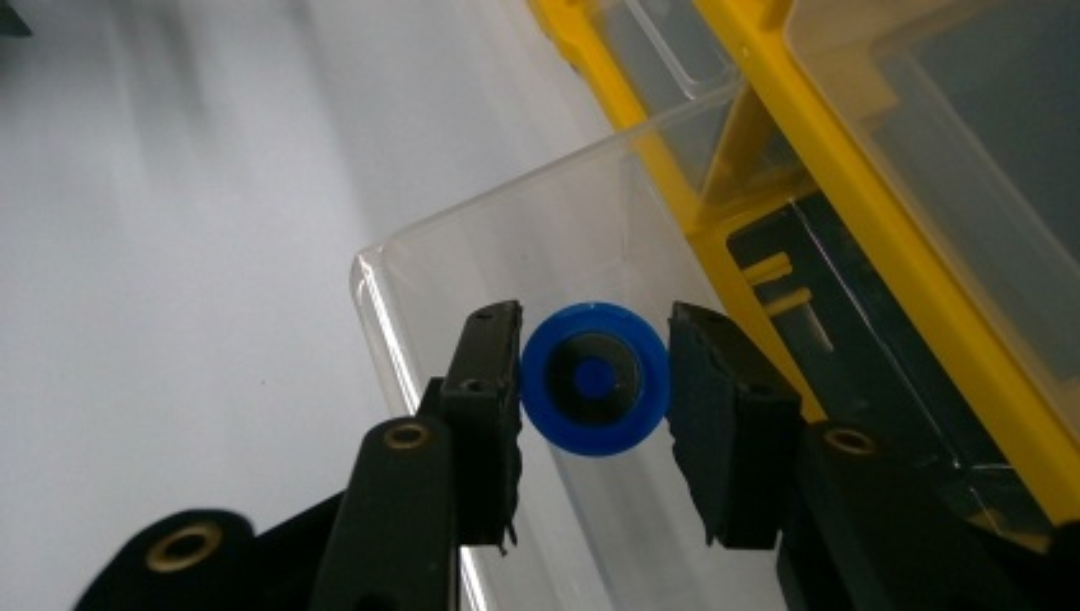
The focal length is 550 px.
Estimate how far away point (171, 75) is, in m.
0.296
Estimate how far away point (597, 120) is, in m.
0.260
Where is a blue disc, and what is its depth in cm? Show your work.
Pixel: (594, 360)
Opposite edges: (594, 304), (594, 454)
Apparent size = 454 - 304 = 150 px
Physical size ≈ 2.3 cm
Distance from the camera = focal length · physical size / apparent size = 550 · 2.3 / 150 = 8.4 cm
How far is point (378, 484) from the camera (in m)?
0.060
